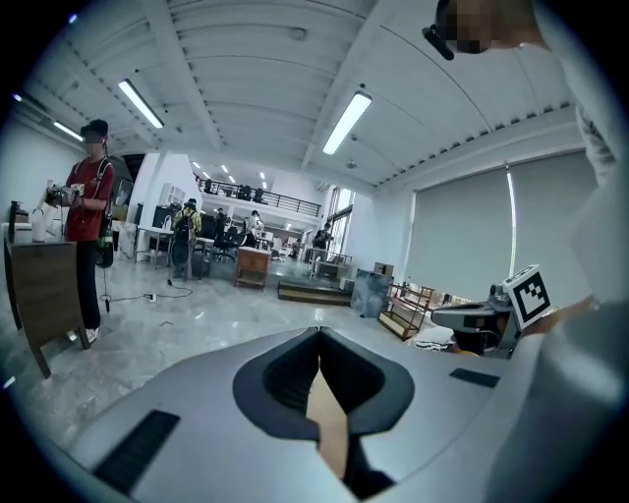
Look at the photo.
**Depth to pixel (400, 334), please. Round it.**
70 in

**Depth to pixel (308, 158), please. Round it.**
102 in

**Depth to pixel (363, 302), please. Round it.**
98 in

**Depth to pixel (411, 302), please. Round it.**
93 in

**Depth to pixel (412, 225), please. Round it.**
101 in

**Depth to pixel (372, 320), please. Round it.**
92 in

